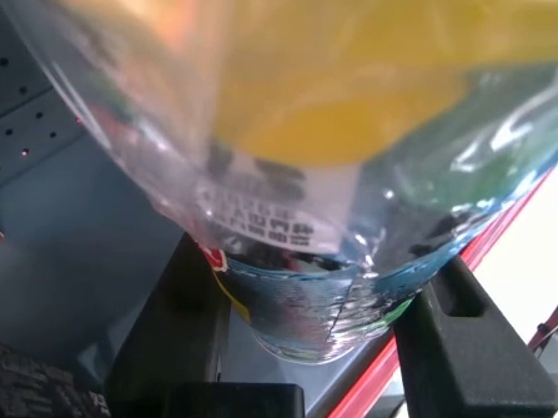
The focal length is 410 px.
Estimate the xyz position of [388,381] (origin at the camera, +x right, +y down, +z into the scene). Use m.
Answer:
(0.069, 0.108, 0.256)

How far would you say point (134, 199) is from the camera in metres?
0.306

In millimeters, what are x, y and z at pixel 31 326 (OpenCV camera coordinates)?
(-158, 75, 255)

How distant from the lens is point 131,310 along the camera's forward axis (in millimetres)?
269

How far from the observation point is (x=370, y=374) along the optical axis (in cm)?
24.5

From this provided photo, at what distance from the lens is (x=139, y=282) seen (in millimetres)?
277

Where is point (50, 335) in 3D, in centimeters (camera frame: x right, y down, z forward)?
(-14.5, 8.0, 25.5)

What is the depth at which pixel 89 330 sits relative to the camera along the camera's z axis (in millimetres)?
259

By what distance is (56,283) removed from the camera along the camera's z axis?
270 millimetres

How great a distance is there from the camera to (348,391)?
0.793 feet

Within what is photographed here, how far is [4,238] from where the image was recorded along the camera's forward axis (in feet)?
0.925

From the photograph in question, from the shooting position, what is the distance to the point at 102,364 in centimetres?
25.1
